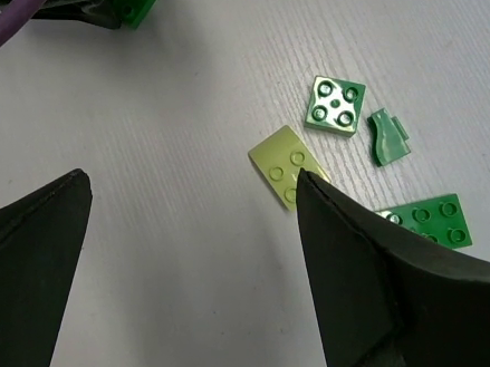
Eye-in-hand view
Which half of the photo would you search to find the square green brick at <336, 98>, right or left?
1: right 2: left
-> 1
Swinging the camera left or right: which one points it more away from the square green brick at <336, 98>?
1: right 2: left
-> 2
